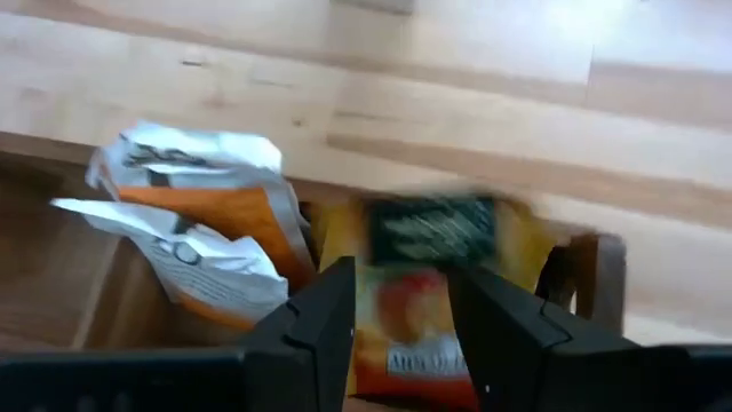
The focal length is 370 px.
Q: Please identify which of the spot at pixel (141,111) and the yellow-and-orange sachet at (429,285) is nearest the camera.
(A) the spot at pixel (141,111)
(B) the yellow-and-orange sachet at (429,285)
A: B
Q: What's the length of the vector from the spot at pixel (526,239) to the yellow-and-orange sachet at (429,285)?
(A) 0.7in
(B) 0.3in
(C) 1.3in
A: C
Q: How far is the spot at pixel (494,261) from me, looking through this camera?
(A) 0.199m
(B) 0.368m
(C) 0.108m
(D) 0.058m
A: C
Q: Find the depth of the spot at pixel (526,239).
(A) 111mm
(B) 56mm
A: A
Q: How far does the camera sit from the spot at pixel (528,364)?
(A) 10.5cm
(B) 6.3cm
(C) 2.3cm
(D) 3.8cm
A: B
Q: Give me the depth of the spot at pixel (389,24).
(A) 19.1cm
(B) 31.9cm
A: A
